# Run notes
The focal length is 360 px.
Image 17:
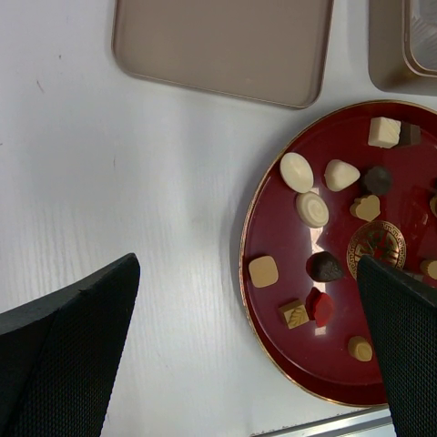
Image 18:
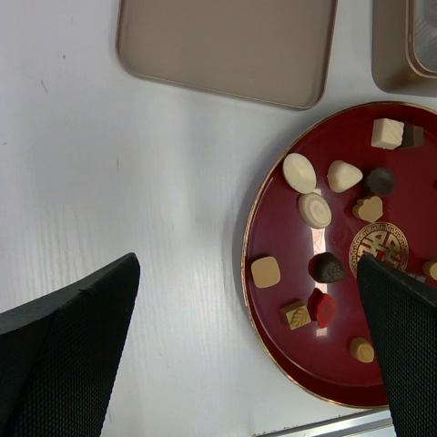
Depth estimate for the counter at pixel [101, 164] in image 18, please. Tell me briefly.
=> Somewhere near 29.9 cm.
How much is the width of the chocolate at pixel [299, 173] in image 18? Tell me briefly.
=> It's about 2.9 cm across.
